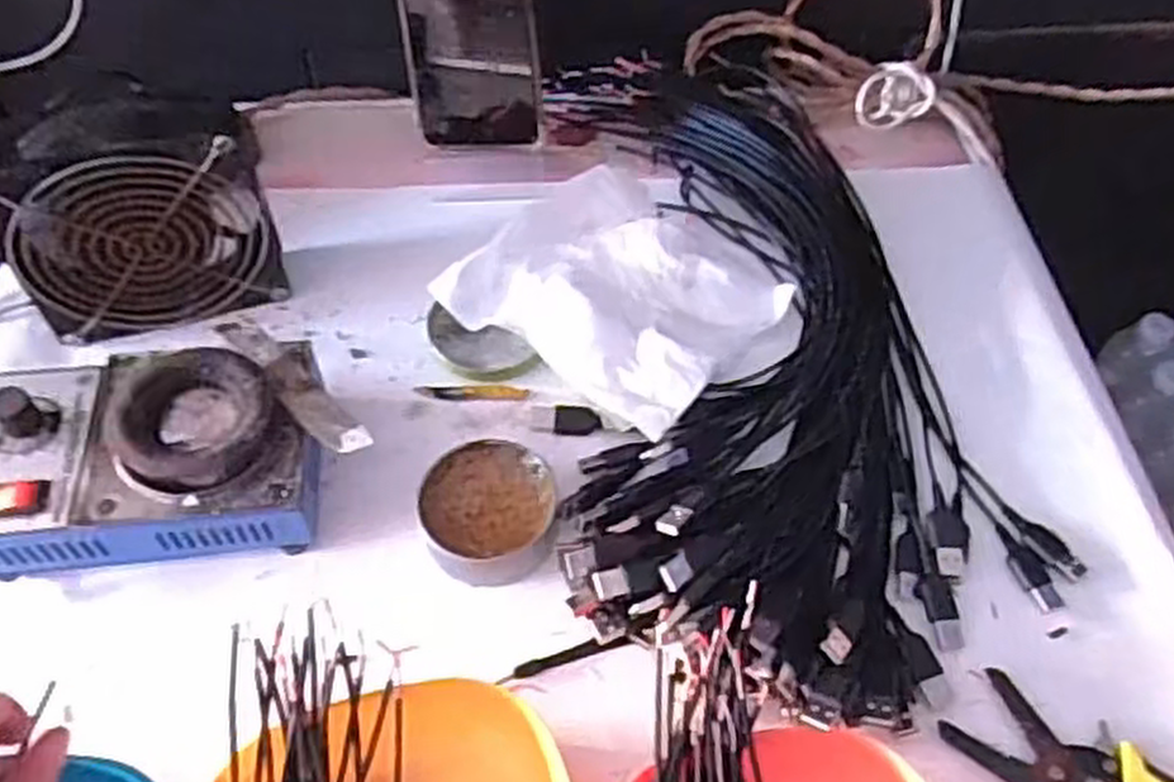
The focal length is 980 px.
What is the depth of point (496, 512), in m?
0.448
